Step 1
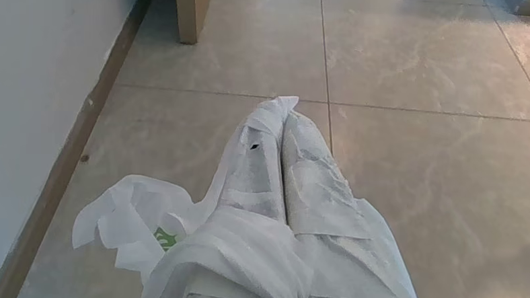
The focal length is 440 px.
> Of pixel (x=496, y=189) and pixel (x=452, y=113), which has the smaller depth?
pixel (x=496, y=189)
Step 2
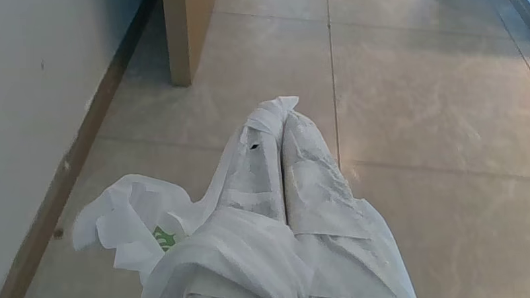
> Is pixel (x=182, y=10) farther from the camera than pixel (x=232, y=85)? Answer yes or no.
no
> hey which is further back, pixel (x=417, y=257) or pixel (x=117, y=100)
pixel (x=117, y=100)
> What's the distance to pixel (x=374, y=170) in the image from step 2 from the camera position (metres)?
1.051 m
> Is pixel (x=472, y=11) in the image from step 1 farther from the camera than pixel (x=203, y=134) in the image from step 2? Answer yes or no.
yes
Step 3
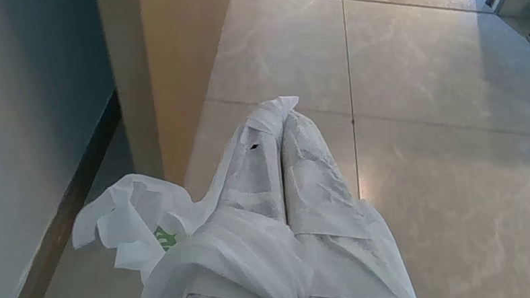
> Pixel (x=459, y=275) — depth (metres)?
0.889 m
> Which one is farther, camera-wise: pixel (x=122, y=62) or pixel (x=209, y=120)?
pixel (x=209, y=120)
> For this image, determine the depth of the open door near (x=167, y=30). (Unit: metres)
0.673 m
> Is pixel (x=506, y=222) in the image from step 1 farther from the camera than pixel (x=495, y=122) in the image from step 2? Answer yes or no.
no
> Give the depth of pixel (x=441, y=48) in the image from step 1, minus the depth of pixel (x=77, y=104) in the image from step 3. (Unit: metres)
0.560 m
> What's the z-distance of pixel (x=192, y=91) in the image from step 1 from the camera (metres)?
1.190 m
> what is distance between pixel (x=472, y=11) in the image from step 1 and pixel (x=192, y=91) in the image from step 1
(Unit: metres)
1.085 m
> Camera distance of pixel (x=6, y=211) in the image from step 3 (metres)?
0.648 m
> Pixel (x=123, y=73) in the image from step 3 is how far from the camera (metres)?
0.602 m
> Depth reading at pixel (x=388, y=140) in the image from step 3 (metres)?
1.123 m
